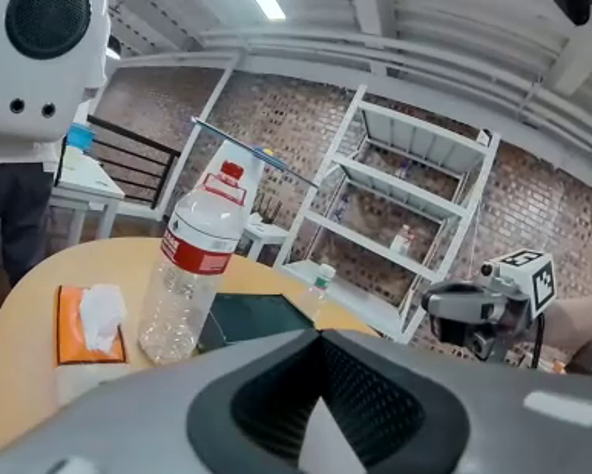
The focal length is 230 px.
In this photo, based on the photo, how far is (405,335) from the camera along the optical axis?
1.271 m

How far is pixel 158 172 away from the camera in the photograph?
2.918 m

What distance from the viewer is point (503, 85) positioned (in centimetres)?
121.8

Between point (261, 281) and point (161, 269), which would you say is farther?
point (261, 281)

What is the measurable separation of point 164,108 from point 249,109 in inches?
67.82

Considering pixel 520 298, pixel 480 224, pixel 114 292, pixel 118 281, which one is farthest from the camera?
pixel 480 224

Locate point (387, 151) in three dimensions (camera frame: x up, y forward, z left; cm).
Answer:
(75.7, 186.1, -80.4)

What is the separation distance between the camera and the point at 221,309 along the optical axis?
43.9 centimetres

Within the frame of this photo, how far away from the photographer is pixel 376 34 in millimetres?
1436

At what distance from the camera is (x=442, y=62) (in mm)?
1435

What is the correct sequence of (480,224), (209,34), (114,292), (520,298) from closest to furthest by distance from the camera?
(520,298) < (114,292) < (480,224) < (209,34)

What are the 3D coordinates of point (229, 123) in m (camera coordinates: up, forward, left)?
(1.450, 2.733, 0.880)

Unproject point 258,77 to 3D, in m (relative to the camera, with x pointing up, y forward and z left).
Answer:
(2.070, 2.610, 0.522)

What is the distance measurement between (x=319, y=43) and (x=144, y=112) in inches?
129.10

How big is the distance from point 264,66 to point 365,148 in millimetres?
1880

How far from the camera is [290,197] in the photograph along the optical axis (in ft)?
7.395

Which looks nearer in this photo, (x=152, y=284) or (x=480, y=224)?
(x=152, y=284)

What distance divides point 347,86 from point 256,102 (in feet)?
3.780

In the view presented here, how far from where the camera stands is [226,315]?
429 millimetres

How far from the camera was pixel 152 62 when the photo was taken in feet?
11.139

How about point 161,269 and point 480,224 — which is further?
point 480,224

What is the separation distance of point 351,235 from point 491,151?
1.004m

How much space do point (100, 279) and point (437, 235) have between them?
199.0 cm
